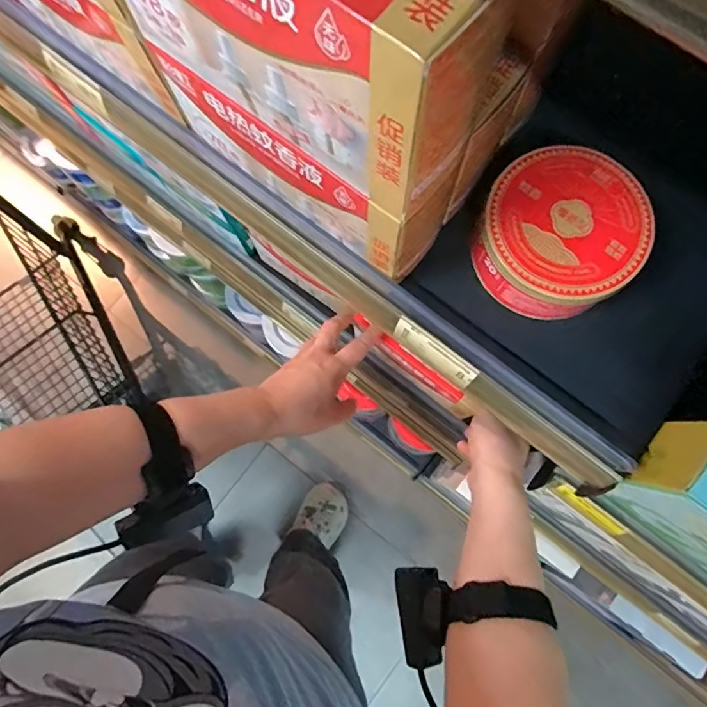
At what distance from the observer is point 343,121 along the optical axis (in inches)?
7.96

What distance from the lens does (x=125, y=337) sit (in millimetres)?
1536

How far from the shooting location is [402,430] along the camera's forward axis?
3.867ft

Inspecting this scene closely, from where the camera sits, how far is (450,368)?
0.34 m

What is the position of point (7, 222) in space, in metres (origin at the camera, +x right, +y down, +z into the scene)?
(-0.739, -0.278, 1.055)

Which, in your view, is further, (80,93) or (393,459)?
(393,459)

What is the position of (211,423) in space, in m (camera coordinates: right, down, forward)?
(-0.110, 0.054, 0.382)

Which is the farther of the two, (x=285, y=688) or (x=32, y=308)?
(x=32, y=308)

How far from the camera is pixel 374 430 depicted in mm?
1229

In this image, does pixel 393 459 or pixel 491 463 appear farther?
pixel 393 459

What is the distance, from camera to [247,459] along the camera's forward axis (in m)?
1.39

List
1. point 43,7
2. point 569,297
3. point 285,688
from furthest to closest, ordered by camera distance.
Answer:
1. point 285,688
2. point 43,7
3. point 569,297

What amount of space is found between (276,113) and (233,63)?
0.03 m

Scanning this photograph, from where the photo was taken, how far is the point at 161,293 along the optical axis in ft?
4.94

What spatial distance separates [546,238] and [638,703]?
4.950ft

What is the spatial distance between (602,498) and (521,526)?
9.0cm

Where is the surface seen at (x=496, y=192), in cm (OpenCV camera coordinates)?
(9.1, -10.2, 31.2)

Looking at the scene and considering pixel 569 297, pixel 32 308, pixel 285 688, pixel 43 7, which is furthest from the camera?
pixel 32 308

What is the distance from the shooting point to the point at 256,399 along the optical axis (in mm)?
414

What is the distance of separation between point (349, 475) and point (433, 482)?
0.23 m

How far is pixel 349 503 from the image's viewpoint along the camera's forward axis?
1335mm

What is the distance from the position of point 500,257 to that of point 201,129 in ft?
0.70

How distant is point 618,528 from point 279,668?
0.32m
